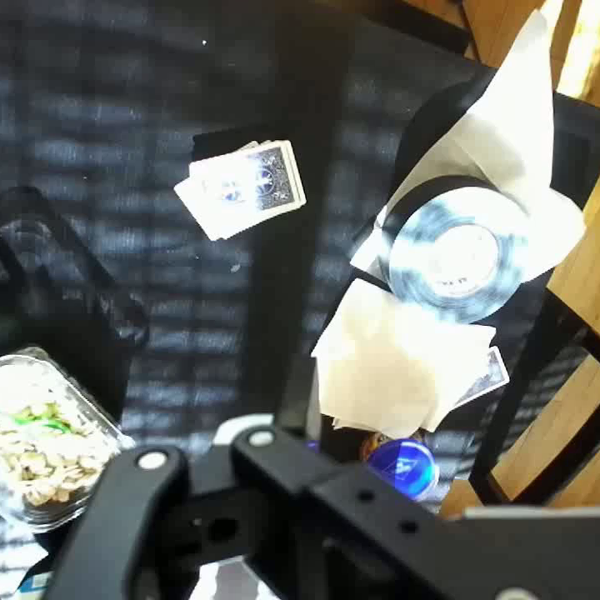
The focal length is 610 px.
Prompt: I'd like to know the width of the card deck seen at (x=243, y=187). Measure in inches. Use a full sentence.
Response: In reality, the card deck seen at (x=243, y=187) is 2.8 inches wide.

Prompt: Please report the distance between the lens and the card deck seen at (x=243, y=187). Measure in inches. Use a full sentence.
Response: The card deck seen at (x=243, y=187) has a depth from the camera of 23.0 inches.

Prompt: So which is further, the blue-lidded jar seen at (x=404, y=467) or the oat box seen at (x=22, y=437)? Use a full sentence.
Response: Given the blue-lidded jar seen at (x=404, y=467) and the oat box seen at (x=22, y=437), the farther one from the lens is the blue-lidded jar.

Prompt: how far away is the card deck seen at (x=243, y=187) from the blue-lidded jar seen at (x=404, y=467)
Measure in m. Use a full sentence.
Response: In the real scene, the blue-lidded jar seen at (x=404, y=467) and the card deck seen at (x=243, y=187) are separated by 0.379 metres, point to point.

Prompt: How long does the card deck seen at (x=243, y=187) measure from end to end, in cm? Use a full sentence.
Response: Based on the photo, the length of the card deck seen at (x=243, y=187) is estimated at 11.0 centimetres.

